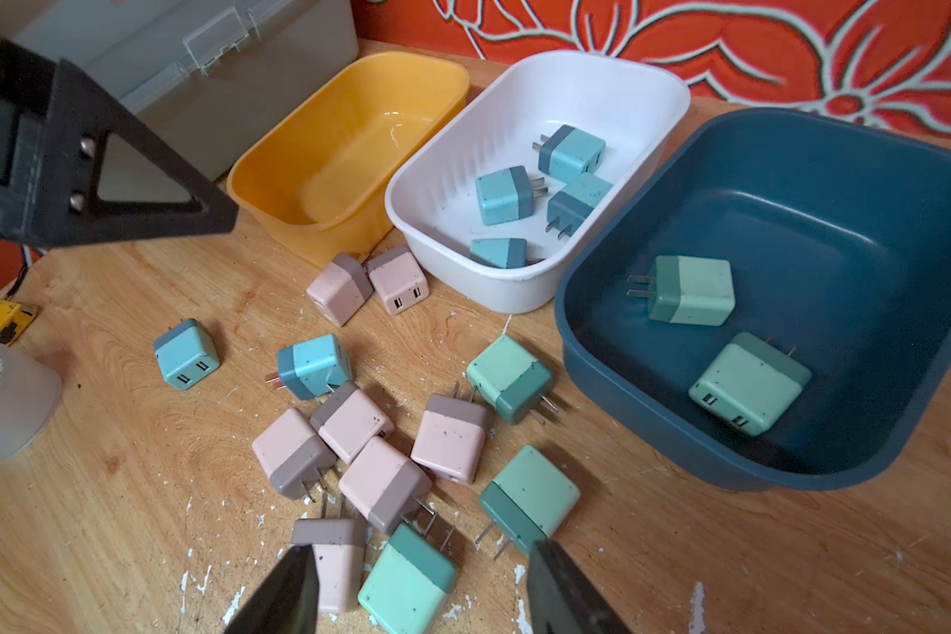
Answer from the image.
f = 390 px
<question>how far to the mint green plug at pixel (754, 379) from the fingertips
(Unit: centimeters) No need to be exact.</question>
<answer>24</answer>
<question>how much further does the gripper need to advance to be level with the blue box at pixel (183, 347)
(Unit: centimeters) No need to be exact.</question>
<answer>24</answer>
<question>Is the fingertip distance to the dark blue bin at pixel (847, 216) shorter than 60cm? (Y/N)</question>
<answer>Y</answer>
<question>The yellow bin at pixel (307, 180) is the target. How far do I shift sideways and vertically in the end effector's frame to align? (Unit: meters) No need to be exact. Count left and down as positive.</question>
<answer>[0.14, -0.04]</answer>
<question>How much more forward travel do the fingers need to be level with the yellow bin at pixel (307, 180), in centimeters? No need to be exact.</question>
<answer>42</answer>
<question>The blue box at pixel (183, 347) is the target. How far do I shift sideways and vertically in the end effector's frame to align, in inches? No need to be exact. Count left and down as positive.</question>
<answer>[8, 3]</answer>
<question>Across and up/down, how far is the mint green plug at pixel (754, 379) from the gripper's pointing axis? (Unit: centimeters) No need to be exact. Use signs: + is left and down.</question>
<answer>[-19, 3]</answer>
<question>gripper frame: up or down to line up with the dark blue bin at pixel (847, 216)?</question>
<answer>up</answer>
